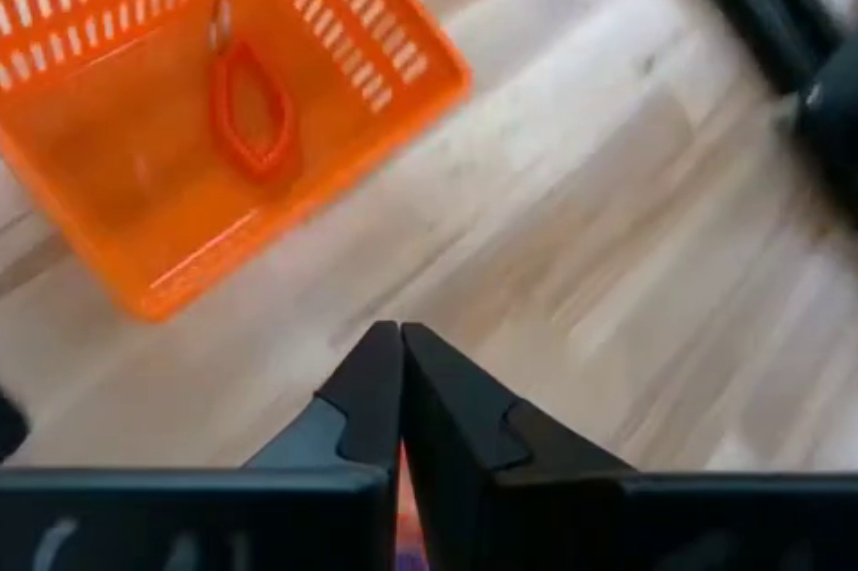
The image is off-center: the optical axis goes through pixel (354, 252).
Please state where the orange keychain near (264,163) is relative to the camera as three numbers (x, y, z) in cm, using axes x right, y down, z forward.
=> -3.7, -3.7, 24.0
